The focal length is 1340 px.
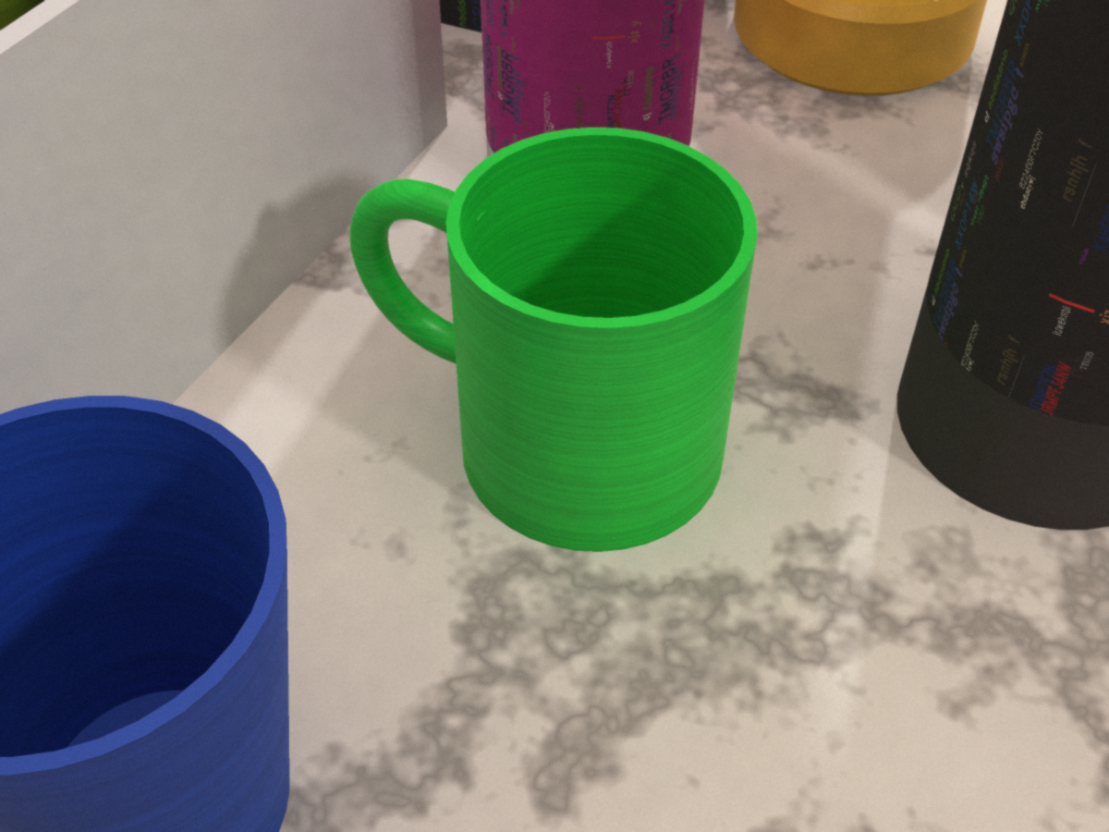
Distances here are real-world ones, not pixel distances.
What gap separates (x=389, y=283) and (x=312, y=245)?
0.06 metres

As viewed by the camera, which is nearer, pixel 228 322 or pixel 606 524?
pixel 606 524

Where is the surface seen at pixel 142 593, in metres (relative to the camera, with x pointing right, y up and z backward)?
(-0.088, -0.038, -0.285)

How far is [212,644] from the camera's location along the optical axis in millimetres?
292

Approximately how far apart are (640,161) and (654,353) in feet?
0.21

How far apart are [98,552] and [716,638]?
14.2cm

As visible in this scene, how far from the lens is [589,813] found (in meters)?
0.29

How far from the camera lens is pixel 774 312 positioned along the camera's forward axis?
1.302ft

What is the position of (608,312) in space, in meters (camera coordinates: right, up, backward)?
(0.015, 0.028, -0.368)

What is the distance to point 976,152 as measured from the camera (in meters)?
0.30

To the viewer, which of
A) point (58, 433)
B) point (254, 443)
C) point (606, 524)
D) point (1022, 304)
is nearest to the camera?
point (58, 433)

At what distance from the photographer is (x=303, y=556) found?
0.34 metres

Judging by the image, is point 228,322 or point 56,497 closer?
point 56,497

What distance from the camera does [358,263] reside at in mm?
349

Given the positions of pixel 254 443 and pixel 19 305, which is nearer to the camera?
pixel 19 305

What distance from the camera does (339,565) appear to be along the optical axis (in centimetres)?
33.4

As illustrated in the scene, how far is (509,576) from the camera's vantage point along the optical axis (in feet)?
1.09

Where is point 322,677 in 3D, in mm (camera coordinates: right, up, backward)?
(-54, -61, -313)

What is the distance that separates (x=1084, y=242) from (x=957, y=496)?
0.296 feet

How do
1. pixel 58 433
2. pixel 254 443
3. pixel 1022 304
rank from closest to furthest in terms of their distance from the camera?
pixel 58 433
pixel 1022 304
pixel 254 443

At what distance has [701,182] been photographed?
32.1 centimetres

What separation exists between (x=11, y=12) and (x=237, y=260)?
87mm

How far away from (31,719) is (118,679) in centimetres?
2.1
